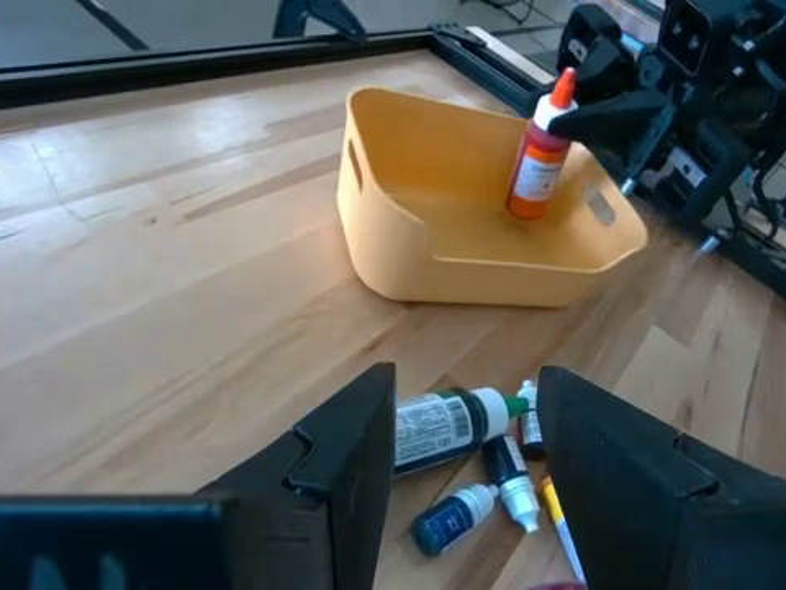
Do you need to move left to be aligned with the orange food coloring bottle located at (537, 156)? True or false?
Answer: false
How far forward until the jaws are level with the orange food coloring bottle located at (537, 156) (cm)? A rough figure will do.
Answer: roughly 31 centimeters
